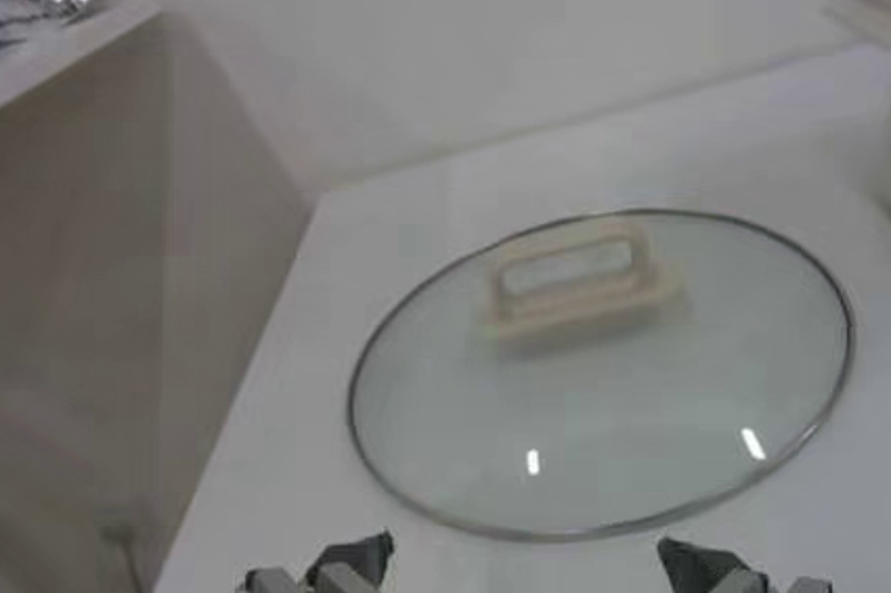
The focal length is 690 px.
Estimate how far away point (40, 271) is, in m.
0.759
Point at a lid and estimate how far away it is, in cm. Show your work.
Pixel: (604, 374)
Edges: (352, 436), (848, 312)
Size in the image = sqrt((848 - 352)**2 + (436 - 312)**2) = 511 px
Physical size ~ 27.2 cm
Distance from the camera = focal length * physical size / size in the image = 690 * 27.2 / 511 = 36.7 cm
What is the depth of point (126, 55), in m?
0.625
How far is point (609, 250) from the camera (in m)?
0.391
